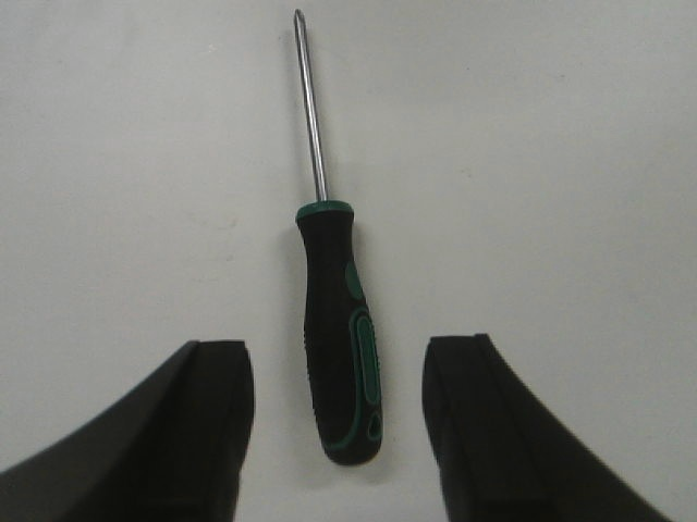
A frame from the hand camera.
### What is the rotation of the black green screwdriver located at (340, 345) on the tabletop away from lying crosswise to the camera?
83°

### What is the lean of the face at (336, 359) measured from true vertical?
81°

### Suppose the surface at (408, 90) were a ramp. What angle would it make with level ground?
0°

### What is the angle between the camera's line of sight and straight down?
7°

